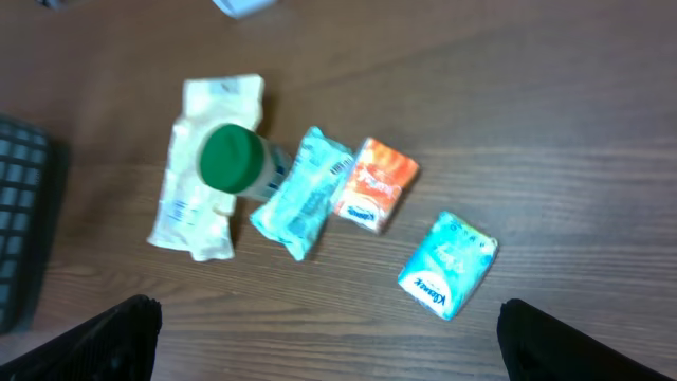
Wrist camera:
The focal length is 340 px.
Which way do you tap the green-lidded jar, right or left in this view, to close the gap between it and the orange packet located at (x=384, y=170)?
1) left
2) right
2
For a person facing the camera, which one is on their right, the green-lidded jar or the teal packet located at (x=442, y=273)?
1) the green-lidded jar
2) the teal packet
1
